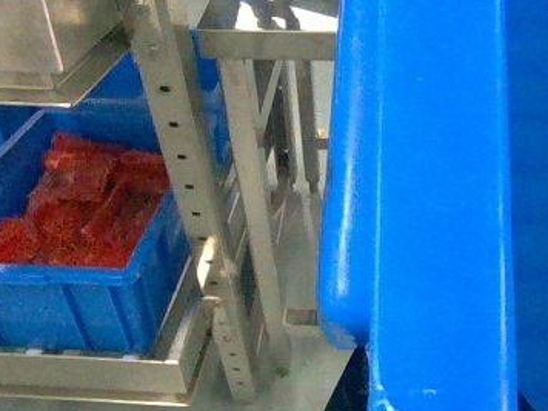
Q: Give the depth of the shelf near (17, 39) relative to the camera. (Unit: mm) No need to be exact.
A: 557
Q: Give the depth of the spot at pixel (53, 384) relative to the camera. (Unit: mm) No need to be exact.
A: 950
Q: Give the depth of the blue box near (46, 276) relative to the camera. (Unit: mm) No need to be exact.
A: 862
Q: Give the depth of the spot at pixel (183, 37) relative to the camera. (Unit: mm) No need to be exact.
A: 721
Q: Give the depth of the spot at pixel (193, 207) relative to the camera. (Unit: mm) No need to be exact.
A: 861
